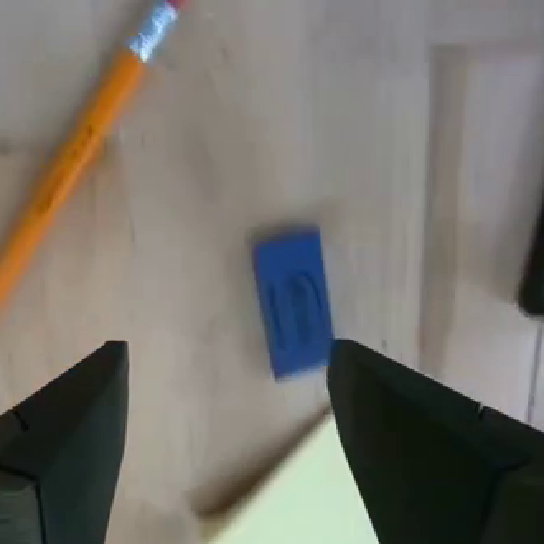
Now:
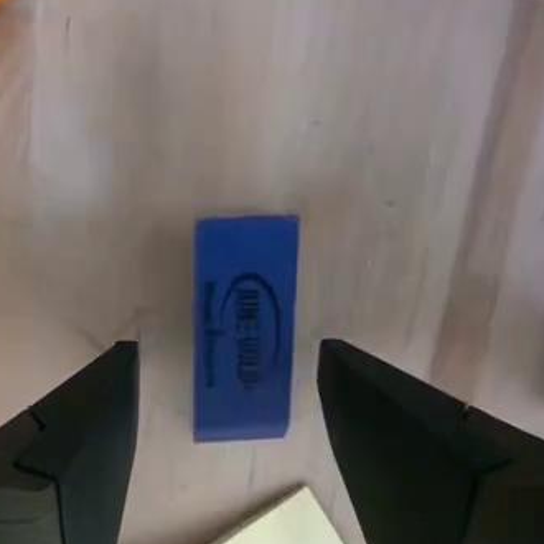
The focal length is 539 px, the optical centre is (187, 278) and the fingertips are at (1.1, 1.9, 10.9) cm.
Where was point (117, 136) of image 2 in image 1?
[188, 204]
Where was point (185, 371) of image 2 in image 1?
[261, 341]
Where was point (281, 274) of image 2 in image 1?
[314, 267]
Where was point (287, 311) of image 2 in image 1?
[322, 289]
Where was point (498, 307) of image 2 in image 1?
[458, 243]
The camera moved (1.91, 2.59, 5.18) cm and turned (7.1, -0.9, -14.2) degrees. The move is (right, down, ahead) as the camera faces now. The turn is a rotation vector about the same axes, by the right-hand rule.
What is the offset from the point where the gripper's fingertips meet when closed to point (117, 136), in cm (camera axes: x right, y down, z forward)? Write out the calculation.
Match in image 1: (188, 204)
Lens distortion: small
With the camera's turn undone = (188, 204) rotated by (-7.1, 0.9, 14.2) degrees = (206, 274)
Shift in y = 274 - 136 = 138 px
Pixels from centre = 274 - 278 = -4 px
Depth = (focal length × move down - pixels from centre × move ahead) / shift = (539 × 2.59 - (-4) × 5.18) / 138 = (1396.01 - (-20.72)) / 138 = 1416.73 / 138 = 10.3 cm
Right of the camera = (x - centre x) × depth / focal length = (117 - 187) × 10.3 / 539 = -1.3 cm
Down from the camera = (y - centre y) × depth / focal length = (136 - 278) × 10.3 / 539 = -2.7 cm
From the fingertips = (right, down, depth) - fingertips = (-1.3, -2.7, 10.3) - (1.1, 1.9, 10.9) = (-2.4, -4.6, -0.6) cm
Is that point where the fingertips would close? no
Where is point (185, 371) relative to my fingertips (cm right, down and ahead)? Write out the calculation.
Match in image 1: (261, 341)
Lens distortion: small
With the camera's turn undone = (261, 341) rotated by (-7.1, 0.9, 14.2) degrees = (245, 428)
Shift in x = 245 - 185 = 60 px
Pixels from centre = 245 - 187 = 58 px
Depth = (focal length × move right - pixels from centre × move ahead) / shift = (539 × 1.91 - 58 × 5.18) / 60 = (1029.49 - 300.44) / 60 = 729.05 / 60 = 12.2 cm
Right of the camera = (x - centre x) × depth / focal length = (185 - 187) × 12.2 / 539 = 0.0 cm
Down from the camera = (y - centre y) × depth / focal length = (371 - 278) × 12.2 / 539 = 2.1 cm
From the fingertips = (right, down, depth) - fingertips = (0.0, 2.1, 12.2) - (1.1, 1.9, 10.9) = (-1.1, 0.2, 1.3) cm
Is that point where the fingertips would close? maybe
